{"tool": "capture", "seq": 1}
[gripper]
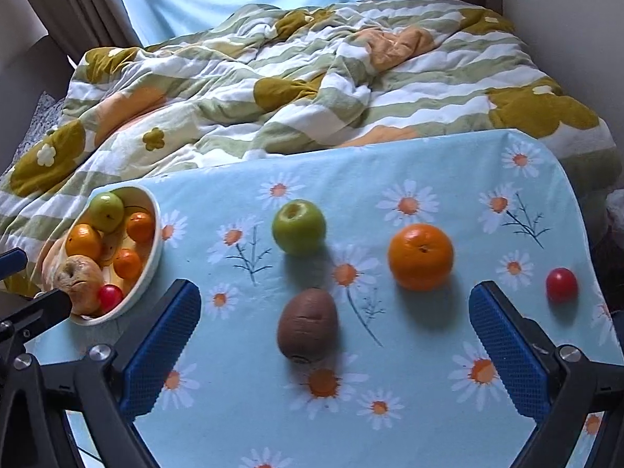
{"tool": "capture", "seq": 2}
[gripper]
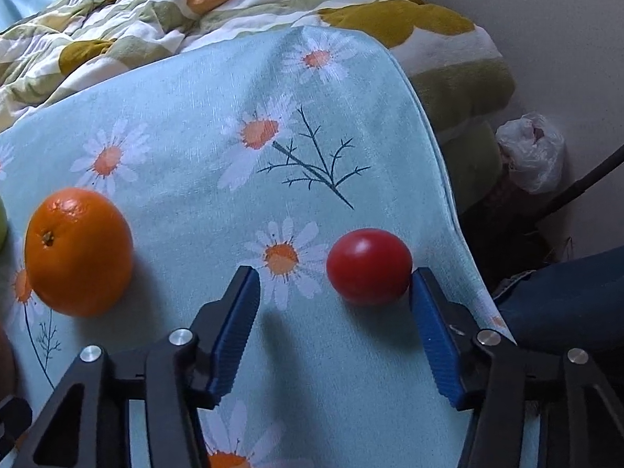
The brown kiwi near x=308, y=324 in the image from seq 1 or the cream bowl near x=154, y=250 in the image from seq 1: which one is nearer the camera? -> The brown kiwi
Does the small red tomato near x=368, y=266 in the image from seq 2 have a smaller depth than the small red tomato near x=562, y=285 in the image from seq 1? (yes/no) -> Yes
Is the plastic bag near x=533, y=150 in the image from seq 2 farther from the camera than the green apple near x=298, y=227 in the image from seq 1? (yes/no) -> Yes
